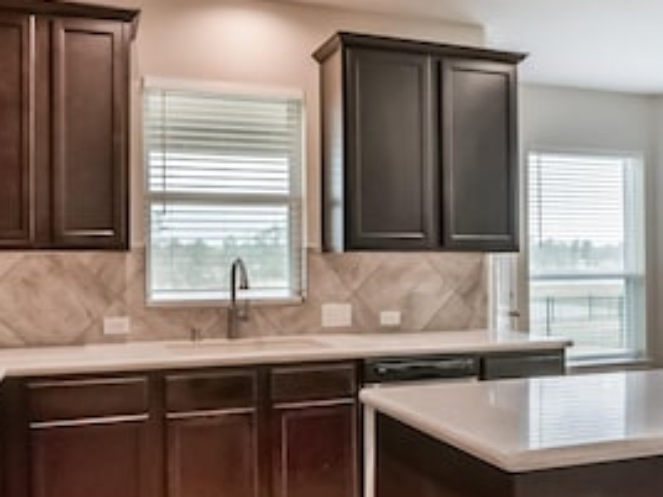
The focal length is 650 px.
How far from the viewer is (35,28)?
9.28 feet

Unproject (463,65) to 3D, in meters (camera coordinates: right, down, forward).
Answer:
(0.71, -1.02, 3.76)

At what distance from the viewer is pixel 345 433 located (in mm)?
3055

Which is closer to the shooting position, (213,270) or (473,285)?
(213,270)

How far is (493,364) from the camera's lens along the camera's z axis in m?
3.35

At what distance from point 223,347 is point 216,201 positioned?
83 cm

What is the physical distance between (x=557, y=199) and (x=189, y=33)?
3573 millimetres

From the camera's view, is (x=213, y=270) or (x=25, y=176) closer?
(x=25, y=176)

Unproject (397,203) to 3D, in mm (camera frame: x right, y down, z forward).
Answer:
(327, -235, 3570)

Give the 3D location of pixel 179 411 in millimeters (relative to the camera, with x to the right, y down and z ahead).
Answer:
(-670, 706, 2726)

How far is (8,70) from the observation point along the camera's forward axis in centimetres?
277

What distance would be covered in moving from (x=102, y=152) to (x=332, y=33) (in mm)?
1561

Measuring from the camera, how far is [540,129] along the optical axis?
18.6ft

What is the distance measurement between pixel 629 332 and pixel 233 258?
404 centimetres

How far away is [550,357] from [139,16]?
2.75m

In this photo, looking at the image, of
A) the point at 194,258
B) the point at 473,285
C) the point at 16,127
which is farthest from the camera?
the point at 473,285

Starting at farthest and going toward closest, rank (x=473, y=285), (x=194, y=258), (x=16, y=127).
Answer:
(x=473, y=285) > (x=194, y=258) > (x=16, y=127)

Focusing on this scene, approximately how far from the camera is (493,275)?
4.37m

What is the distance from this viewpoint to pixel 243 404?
2.85 metres

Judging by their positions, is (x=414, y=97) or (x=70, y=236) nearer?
(x=70, y=236)

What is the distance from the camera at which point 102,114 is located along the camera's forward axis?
295cm

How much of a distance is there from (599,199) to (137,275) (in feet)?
13.9

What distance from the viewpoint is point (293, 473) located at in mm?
2950
